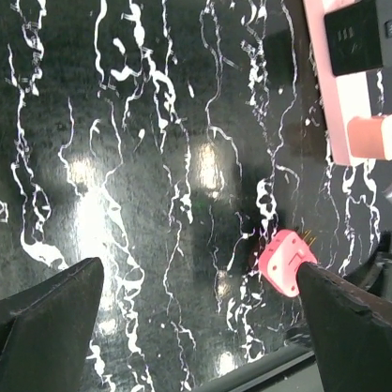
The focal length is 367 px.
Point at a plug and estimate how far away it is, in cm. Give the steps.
Position in the image: (284, 261)
Edge pixels: (271, 284), (304, 241)
Size in the image = sqrt((304 - 271)^2 + (284 - 241)^2) = 54 px
Real size: about 6.0 cm
Depth = focal length * real size / size in the image = 367 * 6.0 / 54 = 40.8 cm
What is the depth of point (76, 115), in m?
0.274
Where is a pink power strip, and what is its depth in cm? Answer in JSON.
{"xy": [345, 95], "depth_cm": 37.6}
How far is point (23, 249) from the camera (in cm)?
27.1
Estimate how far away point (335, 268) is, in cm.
45.8
